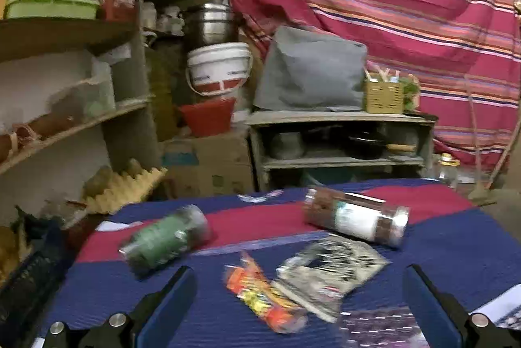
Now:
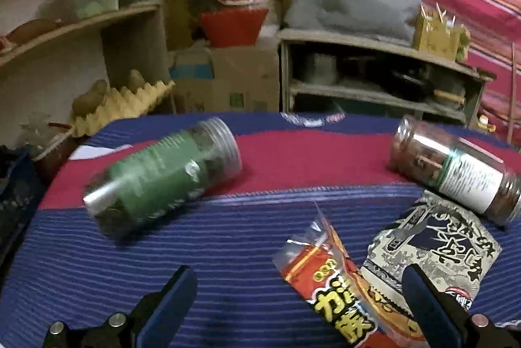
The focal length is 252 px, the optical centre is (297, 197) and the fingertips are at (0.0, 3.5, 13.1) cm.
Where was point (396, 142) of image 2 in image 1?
[305, 205]
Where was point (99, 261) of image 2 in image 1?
[123, 289]
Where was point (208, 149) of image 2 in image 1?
[188, 223]
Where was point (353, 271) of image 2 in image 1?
[263, 280]
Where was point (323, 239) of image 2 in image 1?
[247, 265]
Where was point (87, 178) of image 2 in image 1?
[114, 241]
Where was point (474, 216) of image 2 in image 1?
[363, 244]
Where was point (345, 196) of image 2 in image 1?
[272, 244]
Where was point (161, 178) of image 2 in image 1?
[163, 240]
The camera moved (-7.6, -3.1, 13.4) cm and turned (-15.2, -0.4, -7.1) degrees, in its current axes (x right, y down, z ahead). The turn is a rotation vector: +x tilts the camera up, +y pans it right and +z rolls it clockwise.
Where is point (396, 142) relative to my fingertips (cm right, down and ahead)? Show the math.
In image 1: (305, 205)
Lens distortion: too large to triangulate
Depth: about 22.1 cm
Right of the camera: about 9.3 cm
Down from the camera: about -5.2 cm
From the fingertips = (right, down, depth) - fingertips = (9.3, -5.2, 22.1) - (0.0, 3.5, 13.1) = (9.3, -8.7, 9.0) cm
Between the fingers? no
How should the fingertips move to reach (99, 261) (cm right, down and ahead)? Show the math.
In image 1: (123, 289)
Lens distortion: too large to triangulate
Depth: about 14.9 cm
Right of the camera: about -15.8 cm
Down from the camera: about 5.0 cm
From the fingertips = (right, down, depth) - fingertips = (-15.8, 5.0, 14.9) - (0.0, 3.5, 13.1) = (-15.8, 1.5, 1.8) cm
Between the fingers? no
